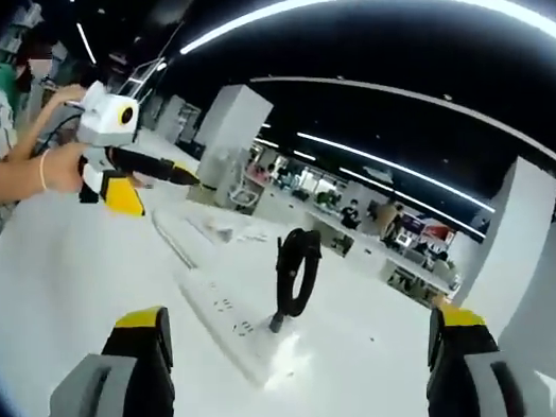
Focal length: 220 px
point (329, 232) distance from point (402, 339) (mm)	2749
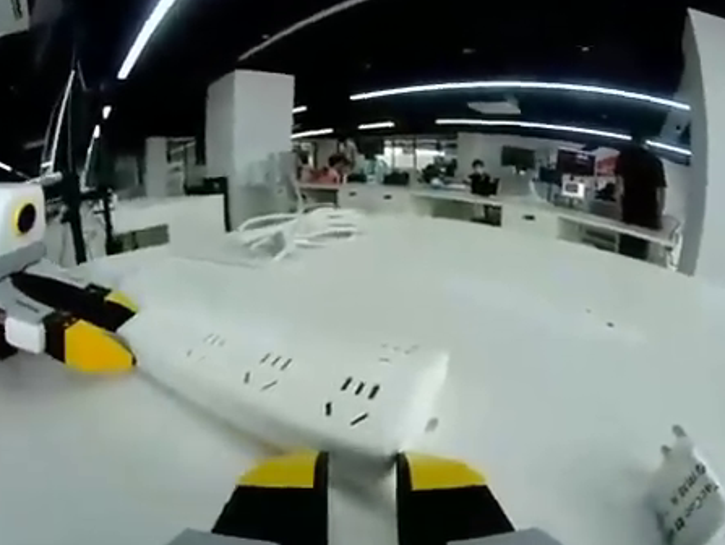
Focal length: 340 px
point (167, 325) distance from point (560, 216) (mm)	2231
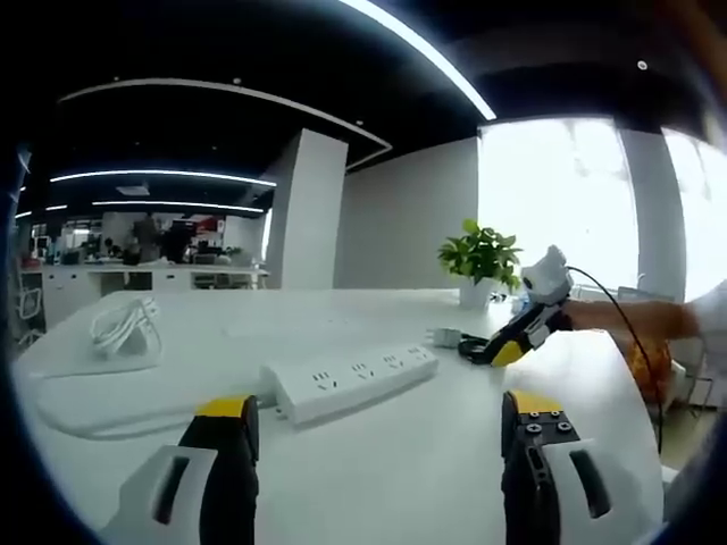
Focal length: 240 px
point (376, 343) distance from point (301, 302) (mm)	403
